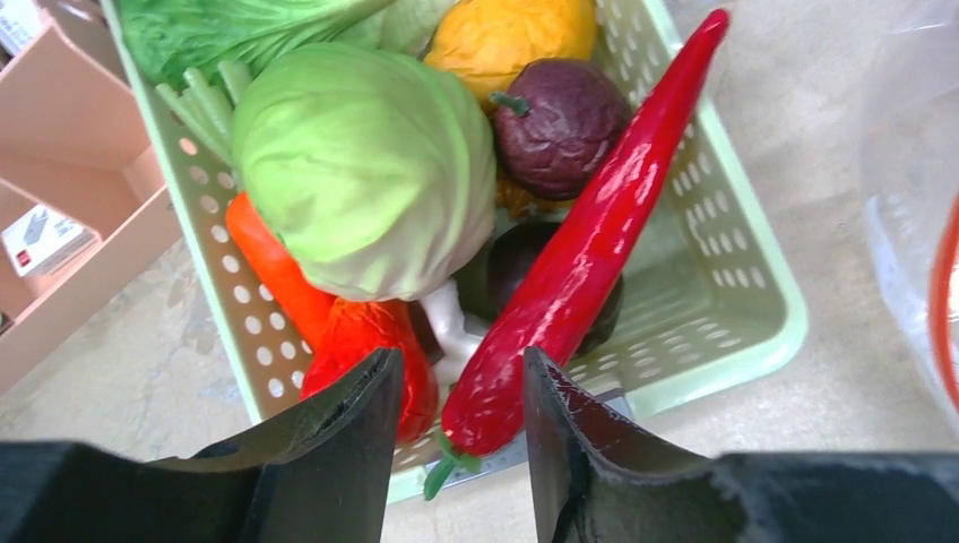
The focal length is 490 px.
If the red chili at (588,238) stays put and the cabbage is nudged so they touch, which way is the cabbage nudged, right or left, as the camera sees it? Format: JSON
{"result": "right"}
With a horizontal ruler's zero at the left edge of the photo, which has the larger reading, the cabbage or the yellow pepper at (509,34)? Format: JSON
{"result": "the yellow pepper"}
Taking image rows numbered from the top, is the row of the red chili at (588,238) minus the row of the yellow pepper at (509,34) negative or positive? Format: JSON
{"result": "positive"}
